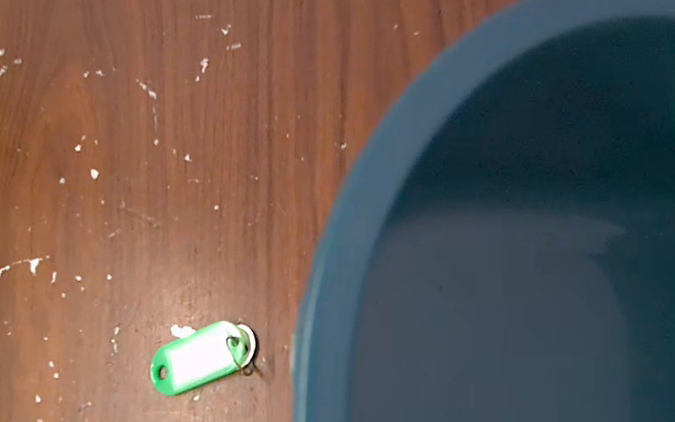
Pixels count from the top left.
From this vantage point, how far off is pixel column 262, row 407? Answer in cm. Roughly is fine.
About 23 cm.
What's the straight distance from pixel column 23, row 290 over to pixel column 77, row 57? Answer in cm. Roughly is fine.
About 12 cm.
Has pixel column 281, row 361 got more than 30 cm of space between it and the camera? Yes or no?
No.
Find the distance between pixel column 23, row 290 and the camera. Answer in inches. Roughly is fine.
About 11 in.
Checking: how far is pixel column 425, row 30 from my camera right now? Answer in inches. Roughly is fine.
About 10 in.
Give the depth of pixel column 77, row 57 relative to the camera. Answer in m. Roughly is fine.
About 0.30 m.
